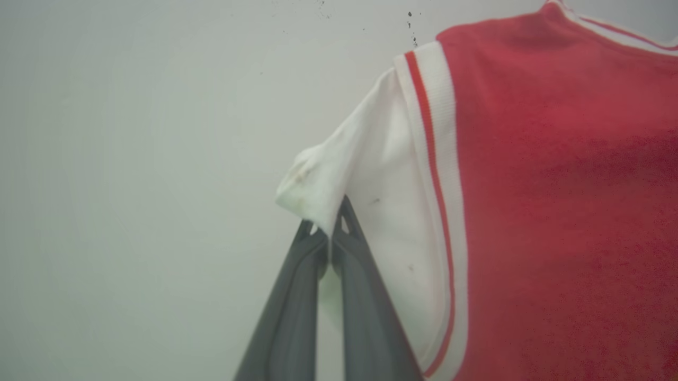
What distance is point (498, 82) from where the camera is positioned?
0.157m

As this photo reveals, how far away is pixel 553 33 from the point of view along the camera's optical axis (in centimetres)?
16.2

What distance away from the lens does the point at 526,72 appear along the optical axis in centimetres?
15.6

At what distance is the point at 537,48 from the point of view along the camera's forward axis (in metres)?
0.161

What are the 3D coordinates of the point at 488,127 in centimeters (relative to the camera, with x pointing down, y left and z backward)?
(-3.3, -9.1, -15.2)

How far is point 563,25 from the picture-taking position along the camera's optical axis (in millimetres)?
160

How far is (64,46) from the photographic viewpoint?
0.559 ft

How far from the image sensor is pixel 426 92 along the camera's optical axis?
14.9cm

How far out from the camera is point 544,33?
162 mm
